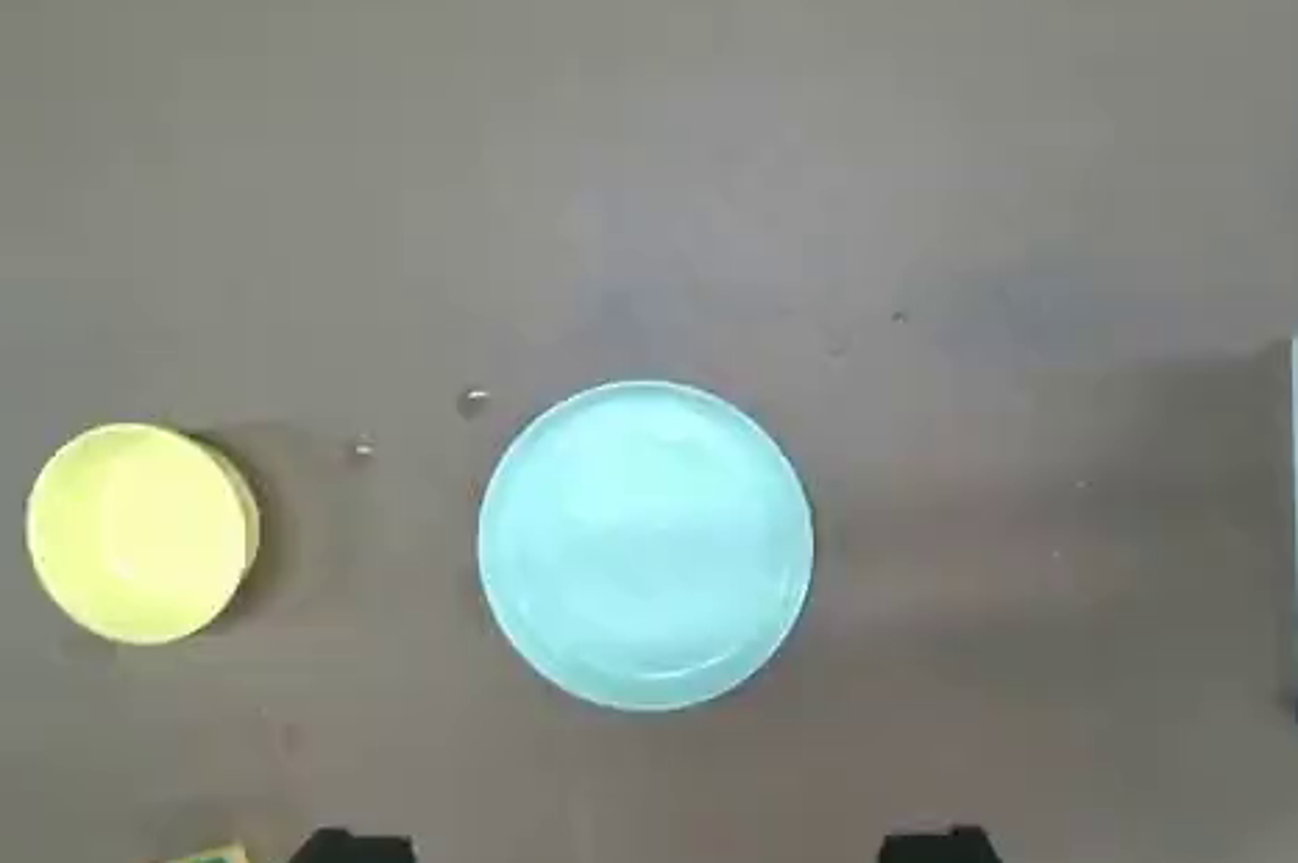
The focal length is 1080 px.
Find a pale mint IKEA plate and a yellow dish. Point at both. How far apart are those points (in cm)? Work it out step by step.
Pale mint IKEA plate: pixel (647, 516), depth: about 60.5 cm
Yellow dish: pixel (140, 516), depth: about 61.0 cm
Gap across the image: about 28.9 cm
Depth gap = 61.0 - 60.5 = 0.5 cm
Total distance = sqrt(gap across the image^2 + depth gap^2) = sqrt(28.9^2 + 0.5^2) = 28.9 cm
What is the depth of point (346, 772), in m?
0.635
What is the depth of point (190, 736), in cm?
63.3
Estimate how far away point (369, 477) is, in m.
0.610
